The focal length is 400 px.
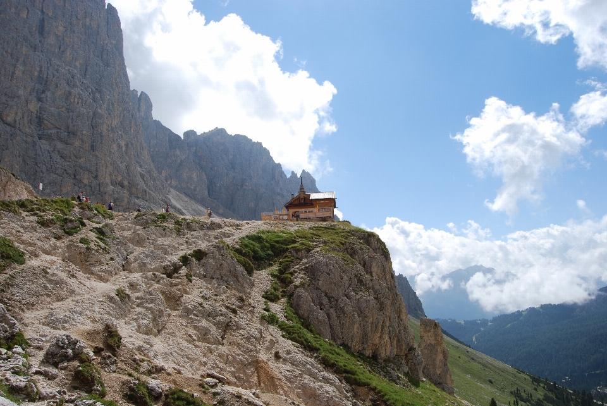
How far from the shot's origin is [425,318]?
7475 centimetres

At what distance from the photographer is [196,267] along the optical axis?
1590 inches

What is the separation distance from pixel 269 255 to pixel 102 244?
21333mm

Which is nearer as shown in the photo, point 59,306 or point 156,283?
point 59,306

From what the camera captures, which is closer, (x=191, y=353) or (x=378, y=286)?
(x=191, y=353)

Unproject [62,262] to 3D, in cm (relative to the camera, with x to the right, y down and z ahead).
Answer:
(-1834, 454, 3059)

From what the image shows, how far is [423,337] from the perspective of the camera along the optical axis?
237 ft

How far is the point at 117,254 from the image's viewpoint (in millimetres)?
37281

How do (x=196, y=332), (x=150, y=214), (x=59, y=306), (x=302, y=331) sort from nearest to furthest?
1. (x=59, y=306)
2. (x=196, y=332)
3. (x=302, y=331)
4. (x=150, y=214)

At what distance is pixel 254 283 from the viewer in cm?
4519

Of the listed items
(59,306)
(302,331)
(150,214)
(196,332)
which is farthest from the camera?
(150,214)

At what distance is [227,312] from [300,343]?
7331 mm

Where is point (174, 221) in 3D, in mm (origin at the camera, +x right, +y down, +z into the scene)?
(-16116, 2246, 50156)

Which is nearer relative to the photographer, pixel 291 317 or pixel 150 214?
pixel 291 317

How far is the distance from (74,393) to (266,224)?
47.8 metres

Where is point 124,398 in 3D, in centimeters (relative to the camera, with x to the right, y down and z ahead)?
(-889, 974, 2003)

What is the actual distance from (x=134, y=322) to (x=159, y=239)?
16439mm

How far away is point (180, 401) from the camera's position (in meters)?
21.3

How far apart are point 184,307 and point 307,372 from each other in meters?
11.7

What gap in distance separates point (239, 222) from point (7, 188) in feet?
101

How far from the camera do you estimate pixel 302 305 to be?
4409 centimetres

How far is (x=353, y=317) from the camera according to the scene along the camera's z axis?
45594 mm

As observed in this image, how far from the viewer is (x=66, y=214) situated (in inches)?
1491
